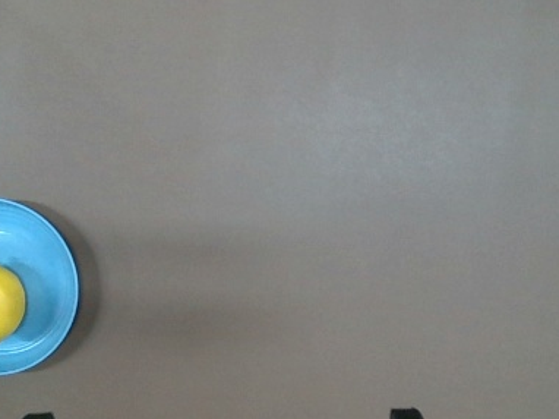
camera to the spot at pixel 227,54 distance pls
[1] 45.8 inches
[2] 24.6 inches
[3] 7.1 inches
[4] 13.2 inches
[2]
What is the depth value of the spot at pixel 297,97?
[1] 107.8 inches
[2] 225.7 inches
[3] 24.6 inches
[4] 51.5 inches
[3]
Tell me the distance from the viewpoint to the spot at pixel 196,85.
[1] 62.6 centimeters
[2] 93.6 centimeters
[1]
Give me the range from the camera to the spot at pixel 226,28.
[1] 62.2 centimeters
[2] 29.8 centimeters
[1]
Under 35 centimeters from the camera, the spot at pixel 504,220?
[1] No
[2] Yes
[1]
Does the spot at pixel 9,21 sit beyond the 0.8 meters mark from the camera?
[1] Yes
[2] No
[2]
